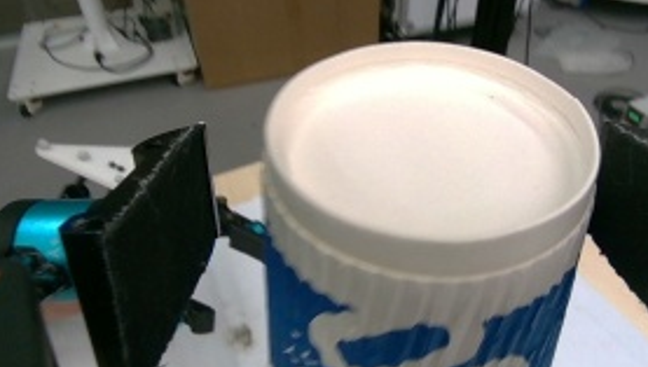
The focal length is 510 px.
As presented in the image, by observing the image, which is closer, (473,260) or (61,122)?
(473,260)

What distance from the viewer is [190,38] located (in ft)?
6.967

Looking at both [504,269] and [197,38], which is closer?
[504,269]

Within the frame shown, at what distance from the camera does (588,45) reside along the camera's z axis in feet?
7.477

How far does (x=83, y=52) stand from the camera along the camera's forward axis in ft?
6.943

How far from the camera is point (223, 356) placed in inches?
18.62

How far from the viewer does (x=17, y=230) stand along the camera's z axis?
0.281 ft

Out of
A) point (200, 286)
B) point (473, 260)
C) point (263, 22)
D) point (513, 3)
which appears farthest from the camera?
point (263, 22)

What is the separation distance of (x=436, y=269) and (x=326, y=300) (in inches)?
0.66

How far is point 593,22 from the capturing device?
2.457 metres

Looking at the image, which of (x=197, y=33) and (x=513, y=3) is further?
(x=197, y=33)

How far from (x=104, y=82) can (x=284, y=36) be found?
69.8 centimetres

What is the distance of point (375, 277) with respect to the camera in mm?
67

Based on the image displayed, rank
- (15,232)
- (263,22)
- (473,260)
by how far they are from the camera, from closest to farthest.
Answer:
(473,260) → (15,232) → (263,22)

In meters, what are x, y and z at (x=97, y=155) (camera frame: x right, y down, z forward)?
(-0.156, -0.020, 0.364)

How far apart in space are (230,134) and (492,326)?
69.33 inches

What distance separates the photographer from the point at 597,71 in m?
2.110

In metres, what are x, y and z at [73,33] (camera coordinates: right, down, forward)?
(-1.069, -0.644, 2.255)

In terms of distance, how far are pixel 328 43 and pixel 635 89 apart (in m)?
1.283

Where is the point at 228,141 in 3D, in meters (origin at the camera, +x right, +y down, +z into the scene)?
(-0.321, -0.143, 1.755)

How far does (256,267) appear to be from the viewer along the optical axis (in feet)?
1.802

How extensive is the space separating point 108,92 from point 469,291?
2158 mm

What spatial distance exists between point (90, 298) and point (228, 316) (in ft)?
1.472
